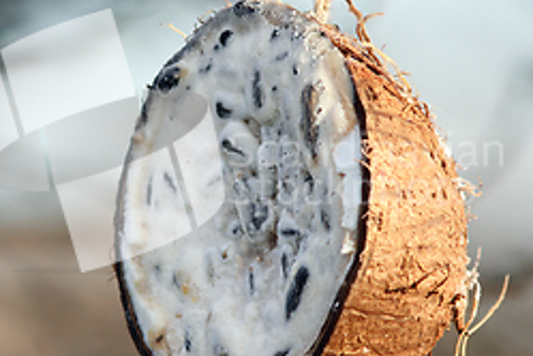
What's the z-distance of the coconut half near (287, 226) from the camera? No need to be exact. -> Roughly 24 cm
